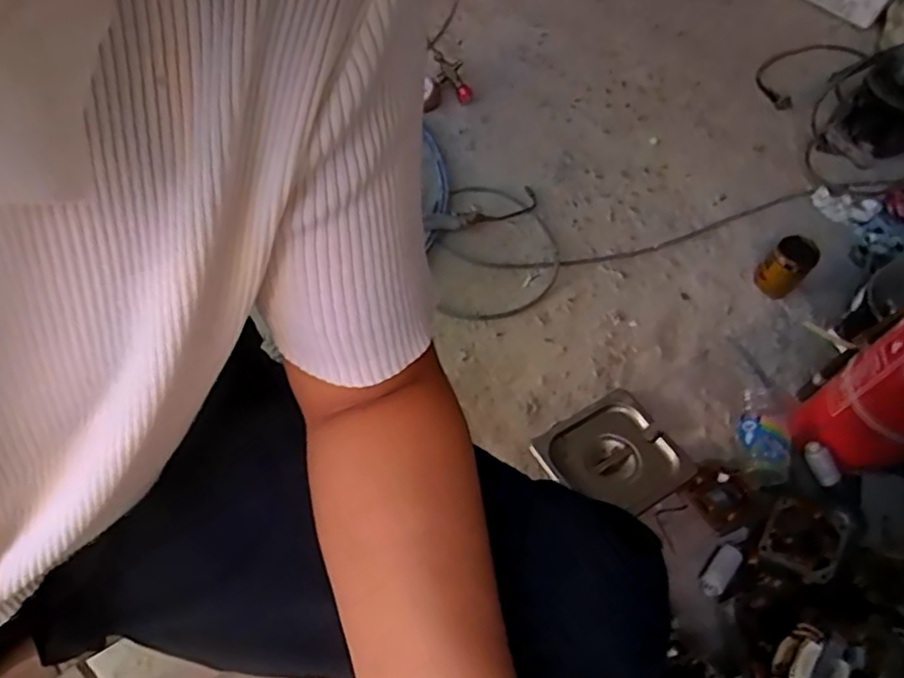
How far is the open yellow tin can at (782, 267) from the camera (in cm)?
102.4
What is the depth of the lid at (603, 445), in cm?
85.3
